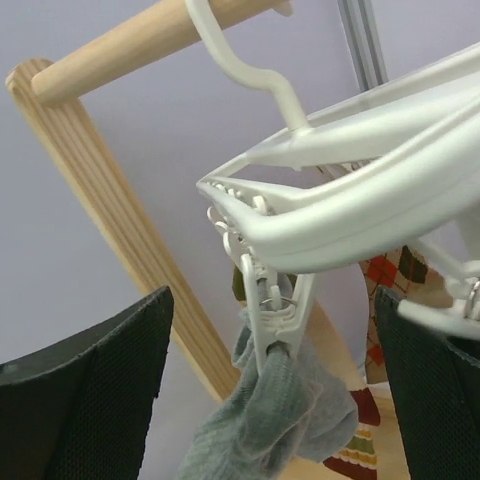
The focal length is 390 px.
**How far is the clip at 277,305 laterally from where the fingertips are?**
0.2 centimetres right

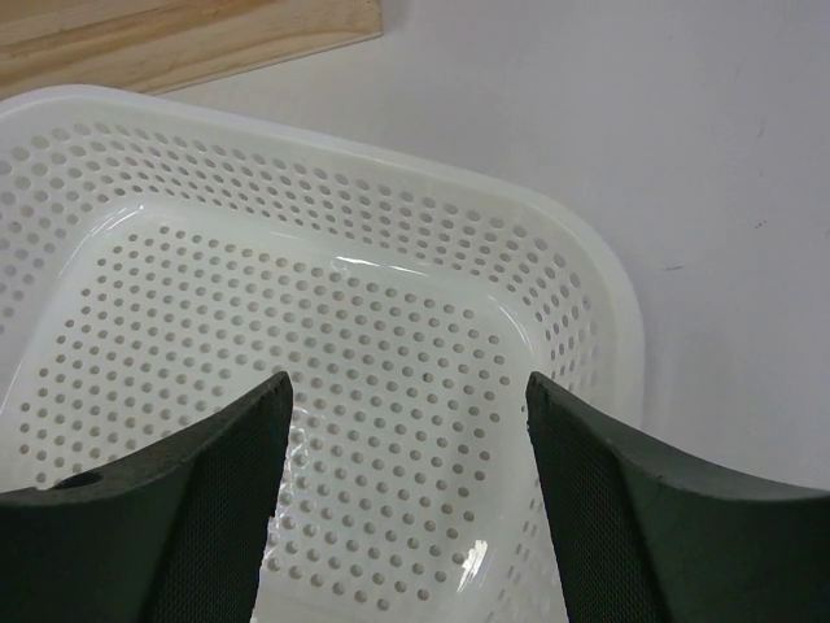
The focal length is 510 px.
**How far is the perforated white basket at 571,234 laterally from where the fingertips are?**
7.2 centimetres right

